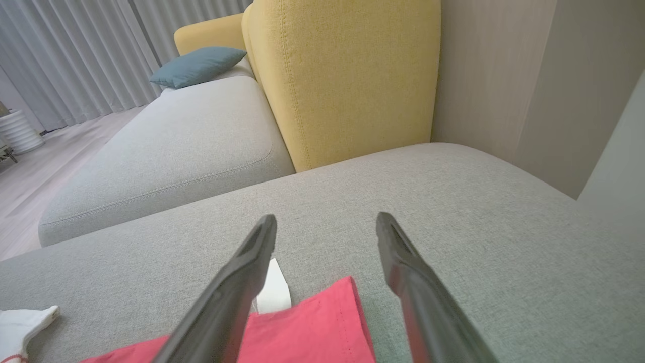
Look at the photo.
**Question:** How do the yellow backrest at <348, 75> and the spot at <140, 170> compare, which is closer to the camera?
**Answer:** the yellow backrest at <348, 75>

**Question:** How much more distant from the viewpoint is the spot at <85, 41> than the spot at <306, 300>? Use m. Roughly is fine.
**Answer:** 2.39m

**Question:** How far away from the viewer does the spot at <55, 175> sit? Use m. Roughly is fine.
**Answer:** 1.64m

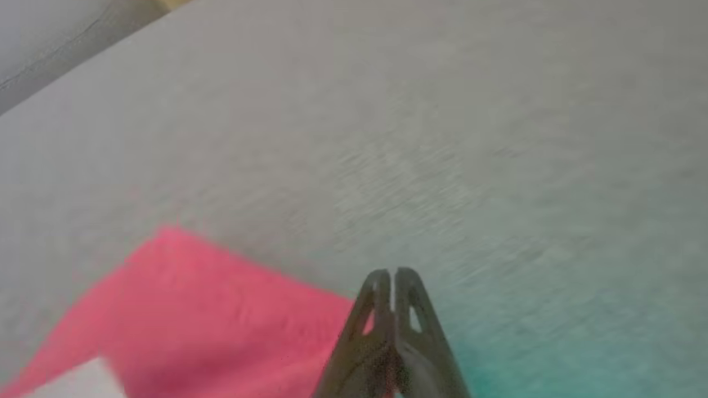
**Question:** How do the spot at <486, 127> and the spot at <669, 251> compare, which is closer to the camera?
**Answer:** the spot at <669, 251>

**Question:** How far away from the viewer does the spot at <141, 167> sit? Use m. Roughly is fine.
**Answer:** 0.19m

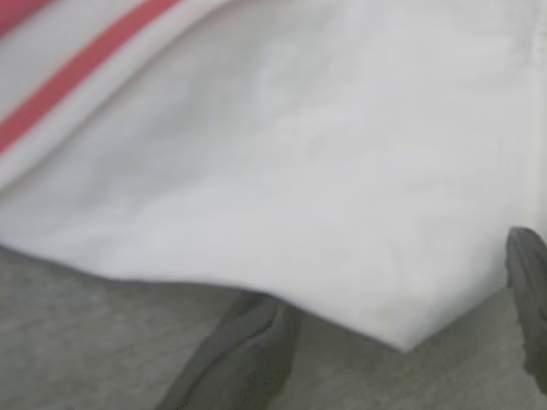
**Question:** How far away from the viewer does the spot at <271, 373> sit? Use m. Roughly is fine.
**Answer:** 0.08m

